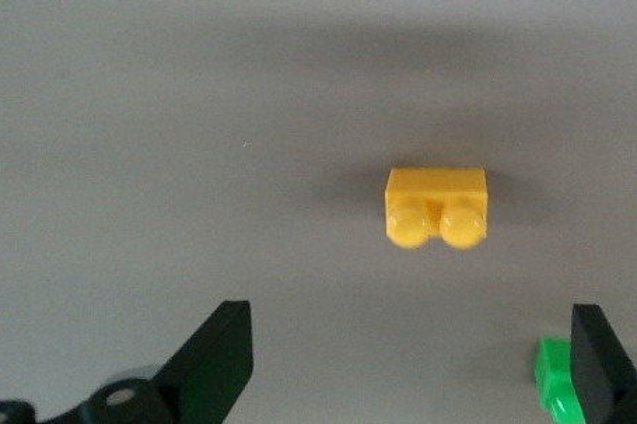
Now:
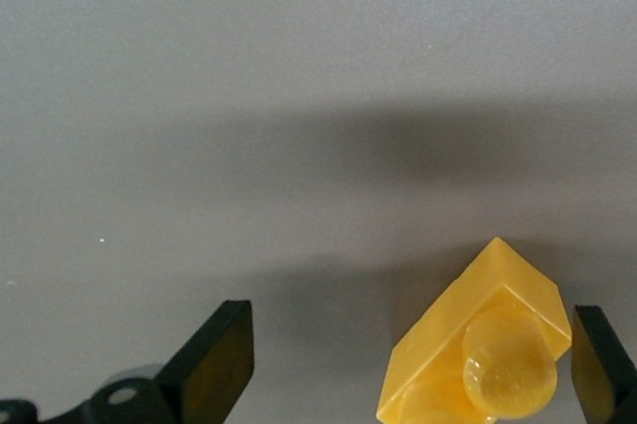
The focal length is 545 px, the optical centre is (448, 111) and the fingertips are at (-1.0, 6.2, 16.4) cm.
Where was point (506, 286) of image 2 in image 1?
[480, 195]
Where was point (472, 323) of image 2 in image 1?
[455, 205]
